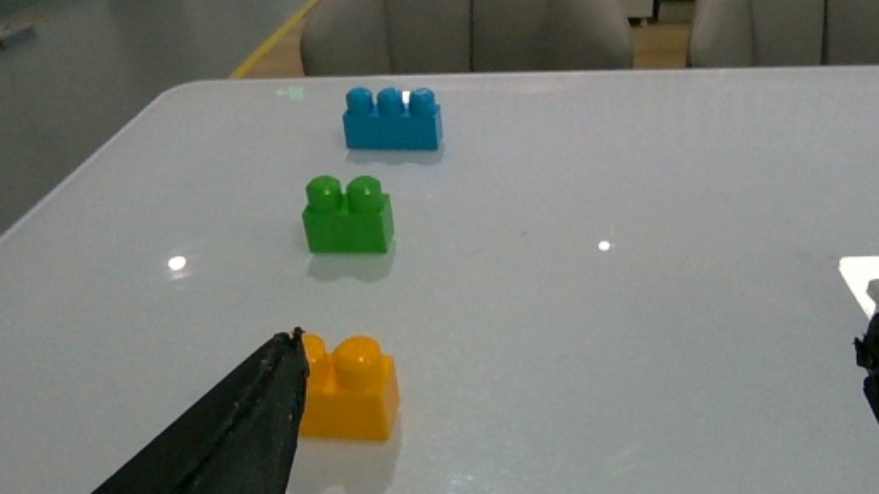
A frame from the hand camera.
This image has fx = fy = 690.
gripper-frame in-plane TCP move to the yellow block: Left: 9.0 cm; down: 21.7 cm
the yellow block distance along gripper axis: 18.9 cm
